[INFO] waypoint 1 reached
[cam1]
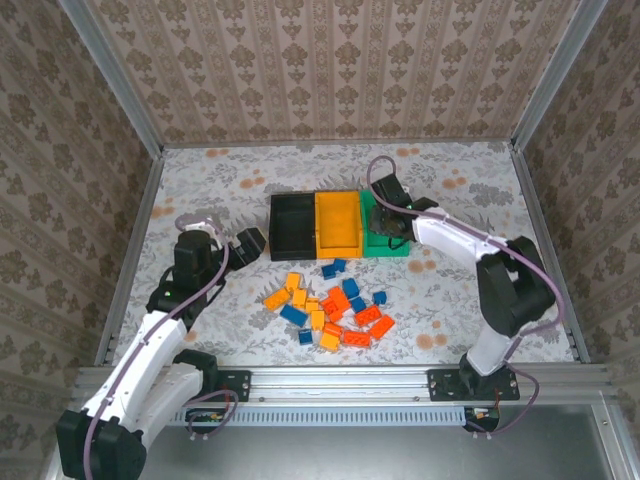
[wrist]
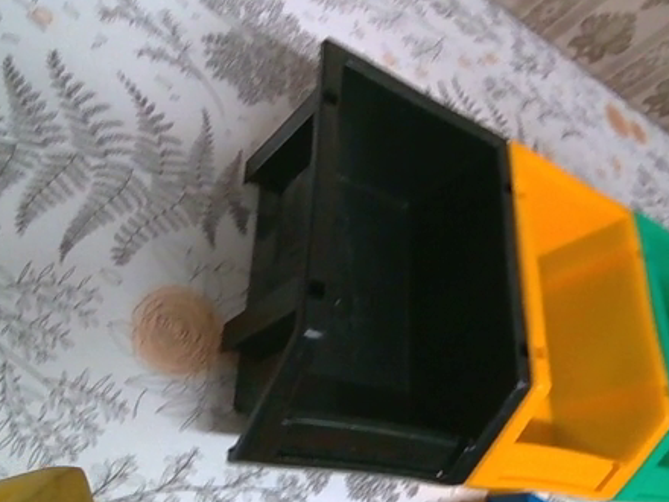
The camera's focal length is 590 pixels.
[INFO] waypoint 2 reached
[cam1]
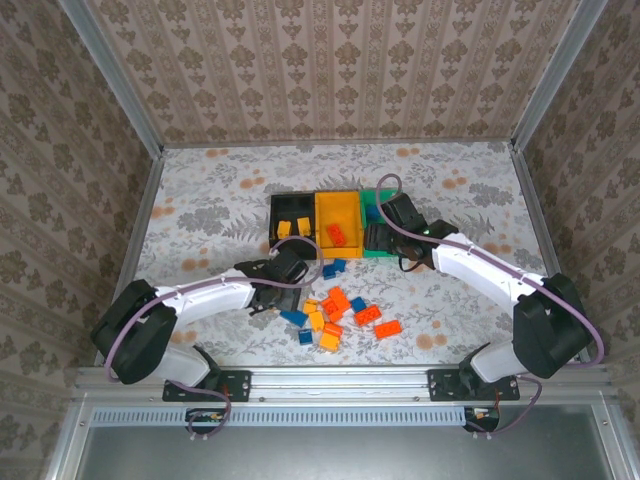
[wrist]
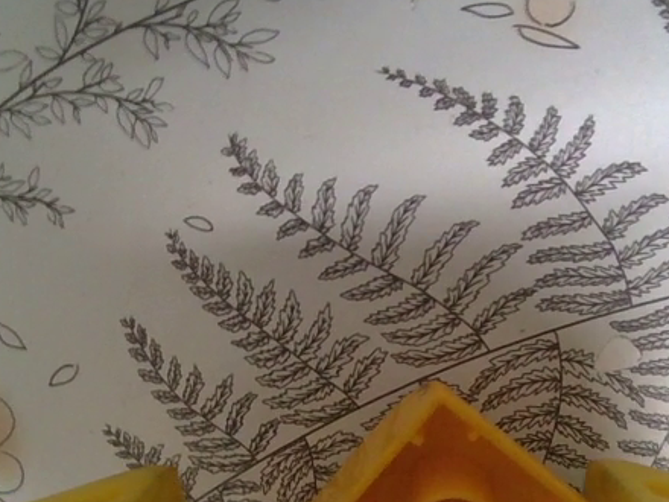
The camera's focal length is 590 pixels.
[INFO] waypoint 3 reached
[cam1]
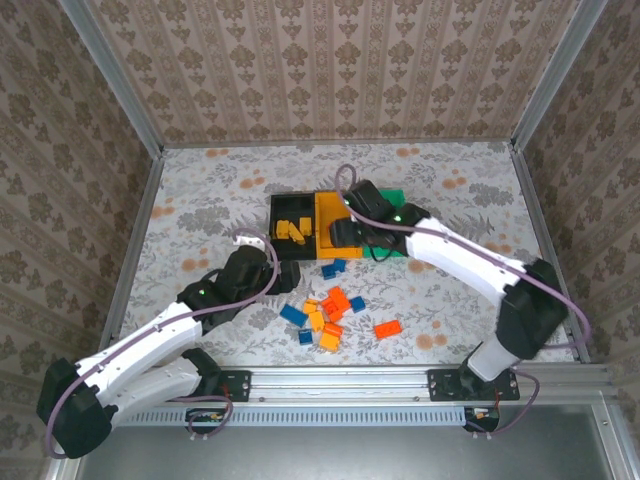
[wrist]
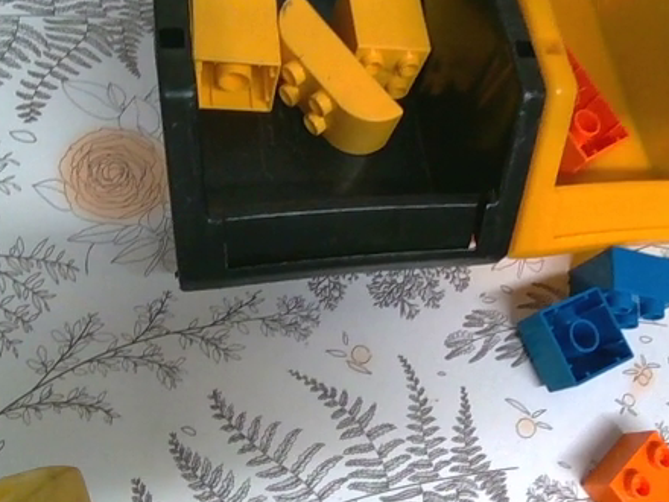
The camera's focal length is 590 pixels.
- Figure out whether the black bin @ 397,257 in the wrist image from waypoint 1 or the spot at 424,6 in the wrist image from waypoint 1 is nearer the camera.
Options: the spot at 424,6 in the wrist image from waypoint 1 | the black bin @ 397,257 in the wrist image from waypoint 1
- the black bin @ 397,257 in the wrist image from waypoint 1
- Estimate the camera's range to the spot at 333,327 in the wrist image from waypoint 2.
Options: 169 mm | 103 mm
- 103 mm
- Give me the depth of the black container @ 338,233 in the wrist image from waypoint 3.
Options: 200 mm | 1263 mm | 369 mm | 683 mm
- 200 mm
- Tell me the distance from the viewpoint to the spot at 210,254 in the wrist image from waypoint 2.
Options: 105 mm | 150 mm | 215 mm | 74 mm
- 105 mm
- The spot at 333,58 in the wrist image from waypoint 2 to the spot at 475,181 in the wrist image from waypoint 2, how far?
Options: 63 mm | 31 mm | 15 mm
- 31 mm
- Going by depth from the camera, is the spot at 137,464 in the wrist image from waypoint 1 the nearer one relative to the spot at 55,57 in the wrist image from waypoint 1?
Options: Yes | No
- Yes
